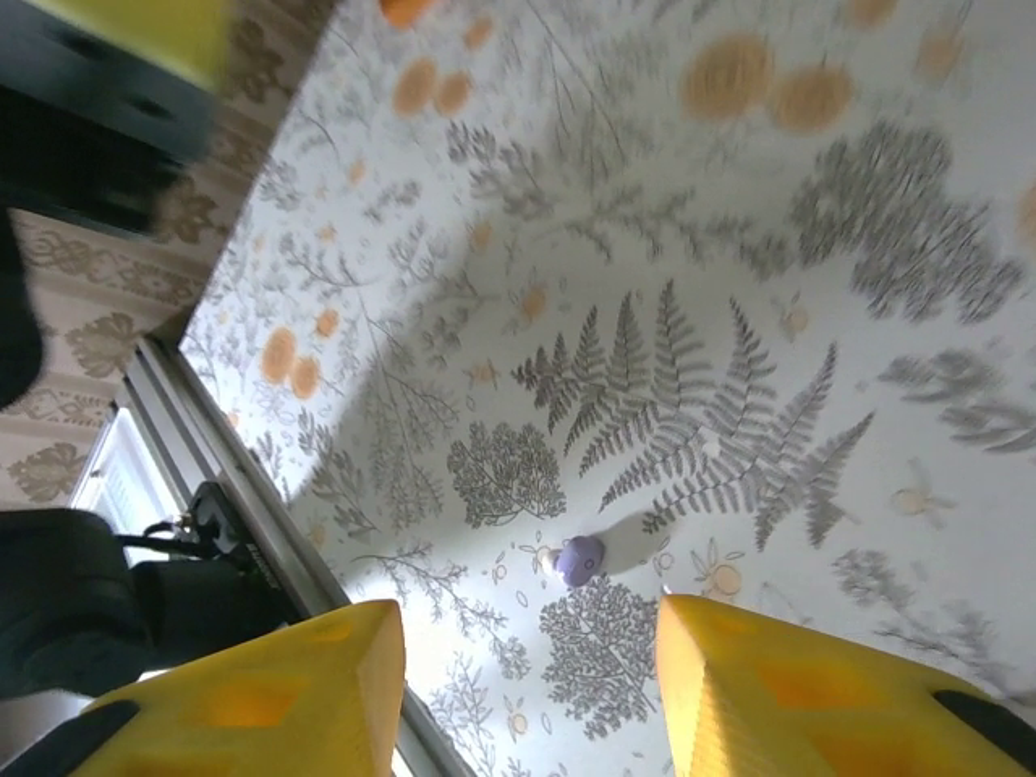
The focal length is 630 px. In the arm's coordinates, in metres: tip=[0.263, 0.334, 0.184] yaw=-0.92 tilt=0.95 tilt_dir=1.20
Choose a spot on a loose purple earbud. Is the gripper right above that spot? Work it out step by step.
Loose purple earbud: pixel (580, 560)
Going straight down, the gripper lands at: (802, 609)
Gap right in the picture ≈ -0.080 m
Gap up in the picture ≈ 0.019 m
Picture right, in the arm's axes = (cos(yaw), sin(yaw)) = (cos(-0.92), sin(-0.92)) = (0.606, -0.796)
Picture up, in the arm's axes = (-sin(yaw), cos(yaw)) = (0.796, 0.606)
Move = gap right * picture right + gap up * picture up = -0.080 * (0.606, -0.796) + 0.019 * (0.796, 0.606) = (-0.033, 0.075) m
Goal = tip + move = (0.263, 0.334) + (-0.033, 0.075) = (0.230, 0.409) m
Length of the move = sqrt((-0.033)^2 + 0.075^2) = 0.082 m
Lined up (within 0.02 m)? 0.082 >= 0.02, so no
